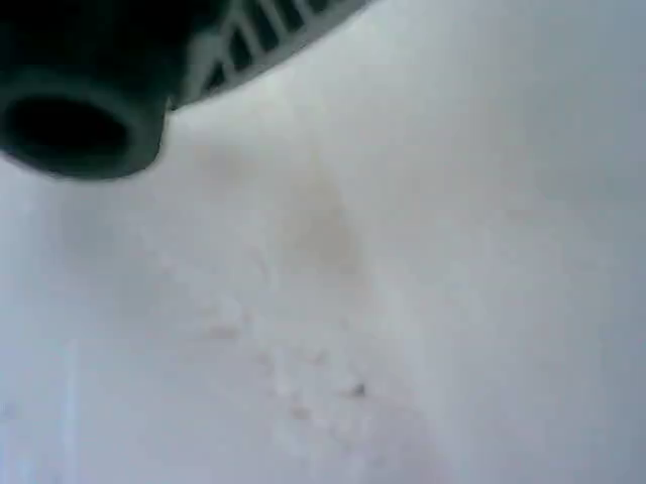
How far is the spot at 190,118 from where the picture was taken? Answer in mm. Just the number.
156
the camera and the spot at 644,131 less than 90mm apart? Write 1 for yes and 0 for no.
0
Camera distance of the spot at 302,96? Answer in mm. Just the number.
149
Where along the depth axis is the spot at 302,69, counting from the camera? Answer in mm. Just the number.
147
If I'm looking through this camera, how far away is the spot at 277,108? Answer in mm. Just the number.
152
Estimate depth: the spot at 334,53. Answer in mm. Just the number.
144
